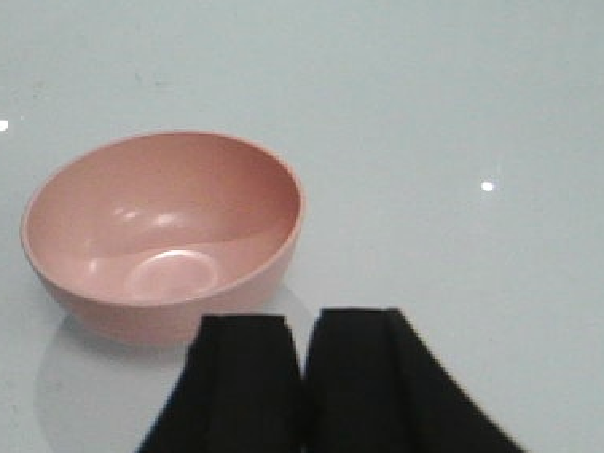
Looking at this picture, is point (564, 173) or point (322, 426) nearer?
point (322, 426)

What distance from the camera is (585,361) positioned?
39.2 centimetres

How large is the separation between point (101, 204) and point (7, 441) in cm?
12.7

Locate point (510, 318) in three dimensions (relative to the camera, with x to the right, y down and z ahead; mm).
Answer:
(107, 46, 412)

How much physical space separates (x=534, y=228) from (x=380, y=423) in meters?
0.401

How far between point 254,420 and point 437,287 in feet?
1.148

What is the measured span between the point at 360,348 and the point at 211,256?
0.332 meters

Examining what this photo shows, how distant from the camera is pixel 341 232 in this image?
0.461 meters

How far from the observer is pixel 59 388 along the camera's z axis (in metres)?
0.373

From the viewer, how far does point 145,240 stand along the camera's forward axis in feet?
1.415

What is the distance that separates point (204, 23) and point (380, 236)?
31.5cm

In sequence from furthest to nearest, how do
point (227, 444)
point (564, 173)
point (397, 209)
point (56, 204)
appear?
point (564, 173), point (397, 209), point (56, 204), point (227, 444)

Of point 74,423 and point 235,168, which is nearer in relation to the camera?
point 74,423

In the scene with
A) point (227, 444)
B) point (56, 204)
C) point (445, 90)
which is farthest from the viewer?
point (445, 90)

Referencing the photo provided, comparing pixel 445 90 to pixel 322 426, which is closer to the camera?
pixel 322 426

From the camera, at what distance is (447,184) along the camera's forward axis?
501mm

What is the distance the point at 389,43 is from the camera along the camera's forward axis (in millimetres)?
653

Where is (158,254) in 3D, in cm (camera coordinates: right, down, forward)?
(-7.8, 1.5, 42.8)

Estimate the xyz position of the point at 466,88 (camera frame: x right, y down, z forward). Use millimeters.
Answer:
(125, -105, 595)

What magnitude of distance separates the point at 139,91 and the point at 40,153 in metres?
0.099

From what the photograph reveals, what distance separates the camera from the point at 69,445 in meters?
0.350

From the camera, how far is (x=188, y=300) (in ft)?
1.083

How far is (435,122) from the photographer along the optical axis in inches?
21.97
